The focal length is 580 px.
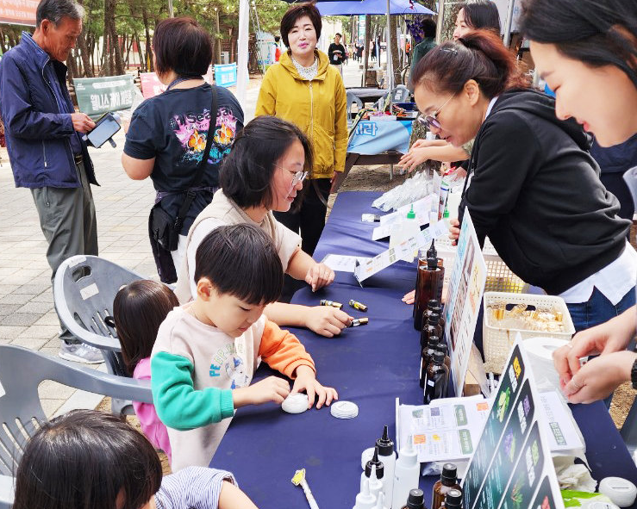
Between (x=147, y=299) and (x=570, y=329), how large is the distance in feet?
4.76

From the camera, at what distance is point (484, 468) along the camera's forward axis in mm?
1061

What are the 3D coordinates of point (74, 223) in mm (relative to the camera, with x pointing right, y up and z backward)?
(-1614, 205, -3799)

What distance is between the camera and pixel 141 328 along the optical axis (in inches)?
86.2

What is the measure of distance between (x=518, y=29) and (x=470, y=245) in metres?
0.63

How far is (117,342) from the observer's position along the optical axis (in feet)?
7.94

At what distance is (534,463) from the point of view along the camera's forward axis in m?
0.78

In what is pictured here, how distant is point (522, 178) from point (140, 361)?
157cm

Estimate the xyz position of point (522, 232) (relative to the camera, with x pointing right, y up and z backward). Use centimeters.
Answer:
(75, 8, -218)

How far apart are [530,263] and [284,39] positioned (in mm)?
3124

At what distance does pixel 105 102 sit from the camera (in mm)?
10506

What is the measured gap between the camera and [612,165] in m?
3.63

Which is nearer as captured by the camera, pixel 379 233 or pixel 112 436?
pixel 112 436

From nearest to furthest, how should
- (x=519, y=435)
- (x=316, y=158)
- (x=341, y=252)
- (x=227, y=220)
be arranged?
(x=519, y=435) < (x=227, y=220) < (x=341, y=252) < (x=316, y=158)

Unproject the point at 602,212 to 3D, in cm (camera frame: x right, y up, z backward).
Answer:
(98, 14, -207)

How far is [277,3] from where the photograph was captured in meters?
31.1

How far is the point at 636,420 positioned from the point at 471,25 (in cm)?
324

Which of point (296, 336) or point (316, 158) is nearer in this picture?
point (296, 336)

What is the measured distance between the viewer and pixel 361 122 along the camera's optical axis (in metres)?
7.54

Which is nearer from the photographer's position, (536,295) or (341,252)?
(536,295)

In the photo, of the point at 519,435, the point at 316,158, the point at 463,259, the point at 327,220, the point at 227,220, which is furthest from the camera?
the point at 316,158

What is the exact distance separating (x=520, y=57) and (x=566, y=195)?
4.69 metres

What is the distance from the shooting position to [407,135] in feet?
25.1
